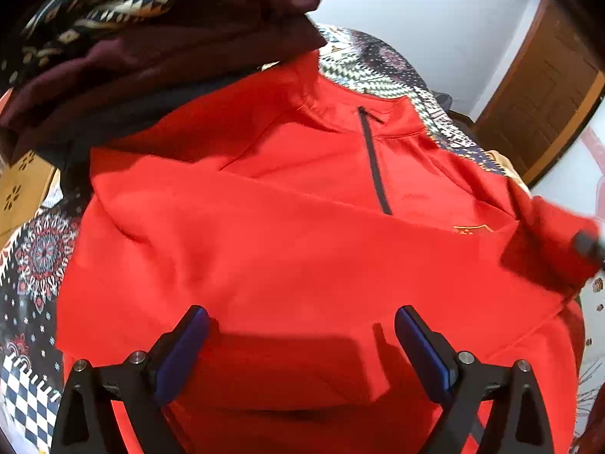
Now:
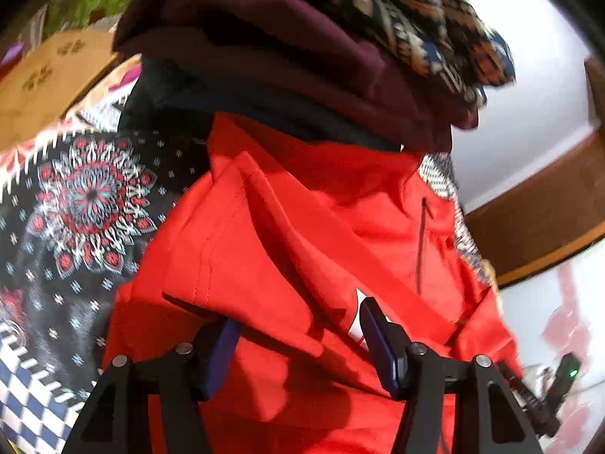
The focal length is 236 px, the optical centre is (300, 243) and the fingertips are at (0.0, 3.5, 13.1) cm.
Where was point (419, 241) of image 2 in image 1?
[369, 154]
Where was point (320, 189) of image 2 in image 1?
[204, 156]
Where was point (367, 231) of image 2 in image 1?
[283, 168]
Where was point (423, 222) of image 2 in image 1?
[369, 132]
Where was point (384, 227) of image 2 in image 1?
[308, 156]
